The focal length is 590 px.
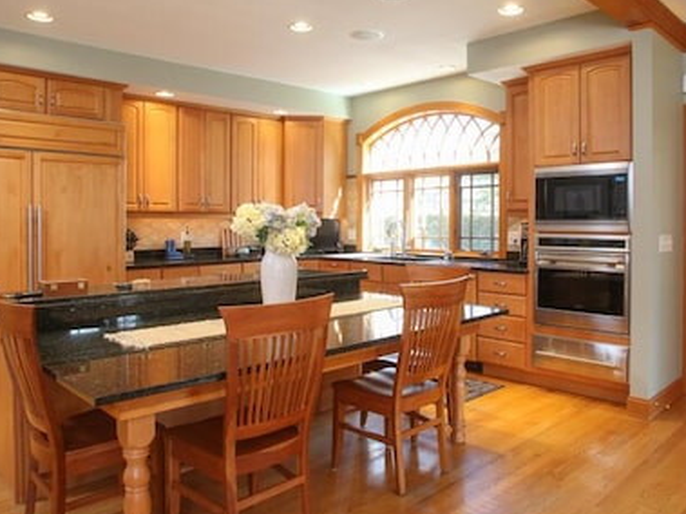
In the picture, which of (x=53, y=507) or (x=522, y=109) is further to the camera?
(x=522, y=109)

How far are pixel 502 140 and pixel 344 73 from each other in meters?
1.59

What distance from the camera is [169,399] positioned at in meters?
1.94

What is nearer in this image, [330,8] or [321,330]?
[321,330]

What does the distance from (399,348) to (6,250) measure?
315 cm

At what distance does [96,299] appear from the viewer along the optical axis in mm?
2693

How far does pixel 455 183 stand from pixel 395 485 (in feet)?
11.3

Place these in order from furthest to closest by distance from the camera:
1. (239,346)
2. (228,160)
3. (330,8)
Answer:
1. (228,160)
2. (330,8)
3. (239,346)

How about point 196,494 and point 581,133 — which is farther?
point 581,133

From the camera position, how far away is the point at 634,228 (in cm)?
368

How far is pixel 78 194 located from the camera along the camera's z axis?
15.0 ft

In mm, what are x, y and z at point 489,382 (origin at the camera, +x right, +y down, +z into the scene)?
(1123, 953, 4477)

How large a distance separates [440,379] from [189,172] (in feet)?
12.0

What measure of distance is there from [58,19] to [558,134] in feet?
11.5

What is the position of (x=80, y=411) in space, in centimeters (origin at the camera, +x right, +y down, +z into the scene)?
(-111, 65, 258)

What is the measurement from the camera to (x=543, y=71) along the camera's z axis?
13.4 feet

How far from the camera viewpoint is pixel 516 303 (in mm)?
4357

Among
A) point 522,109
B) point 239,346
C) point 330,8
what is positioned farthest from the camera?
point 522,109

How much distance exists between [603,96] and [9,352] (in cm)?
363

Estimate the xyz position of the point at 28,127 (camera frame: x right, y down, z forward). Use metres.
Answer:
(-2.28, -0.94, 4.33)

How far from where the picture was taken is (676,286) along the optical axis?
13.1ft

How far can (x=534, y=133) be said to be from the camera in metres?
4.18

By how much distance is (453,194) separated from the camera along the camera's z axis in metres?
5.62
